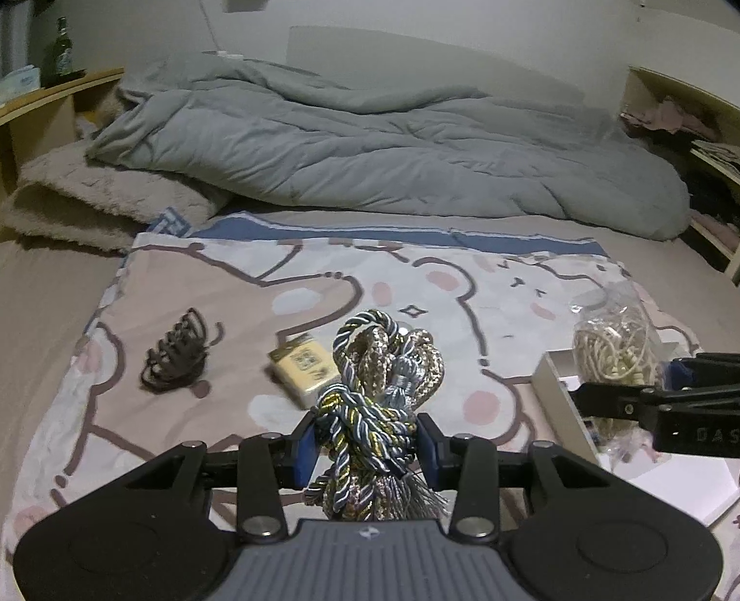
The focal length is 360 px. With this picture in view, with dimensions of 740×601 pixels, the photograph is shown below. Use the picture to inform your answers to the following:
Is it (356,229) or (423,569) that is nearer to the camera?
(423,569)

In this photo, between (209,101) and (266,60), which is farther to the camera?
(266,60)

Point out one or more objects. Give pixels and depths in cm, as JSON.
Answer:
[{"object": "bear-print sheet", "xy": [234, 405], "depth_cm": 33.5}]

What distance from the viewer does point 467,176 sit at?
0.774 metres

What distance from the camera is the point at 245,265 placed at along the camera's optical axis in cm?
50.2

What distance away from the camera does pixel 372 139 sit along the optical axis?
2.537ft

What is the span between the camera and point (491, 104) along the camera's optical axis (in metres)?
0.982

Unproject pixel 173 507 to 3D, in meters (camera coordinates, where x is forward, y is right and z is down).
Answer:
(0.056, -0.040, 0.041)

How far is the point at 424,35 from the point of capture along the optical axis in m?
0.964

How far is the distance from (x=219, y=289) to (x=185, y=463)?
16.52 inches

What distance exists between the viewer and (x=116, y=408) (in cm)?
29.3

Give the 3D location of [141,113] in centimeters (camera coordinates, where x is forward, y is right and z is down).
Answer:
(46.4, -38.2, -33.0)

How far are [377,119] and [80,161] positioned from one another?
71.7 cm

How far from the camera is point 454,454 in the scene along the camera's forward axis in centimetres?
9.9

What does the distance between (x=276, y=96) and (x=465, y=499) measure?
932 mm

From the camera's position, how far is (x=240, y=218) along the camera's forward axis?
1.852 ft

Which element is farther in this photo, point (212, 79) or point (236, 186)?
point (212, 79)

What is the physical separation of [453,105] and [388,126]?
0.879 feet
